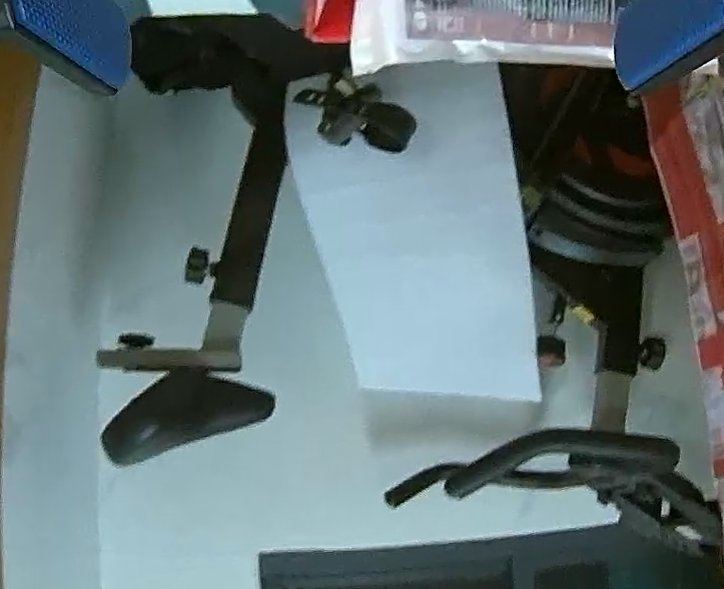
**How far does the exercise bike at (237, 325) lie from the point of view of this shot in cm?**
103.2 centimeters.

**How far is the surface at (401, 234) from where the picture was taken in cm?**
110.9 centimeters.

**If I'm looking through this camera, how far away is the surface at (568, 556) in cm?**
141.1 centimeters.

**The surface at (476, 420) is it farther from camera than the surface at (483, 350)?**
Yep.

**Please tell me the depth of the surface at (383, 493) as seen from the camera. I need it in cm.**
125.9 centimeters.

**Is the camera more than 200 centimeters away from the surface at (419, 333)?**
Nope.

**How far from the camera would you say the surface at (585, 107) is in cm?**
117.7 centimeters.

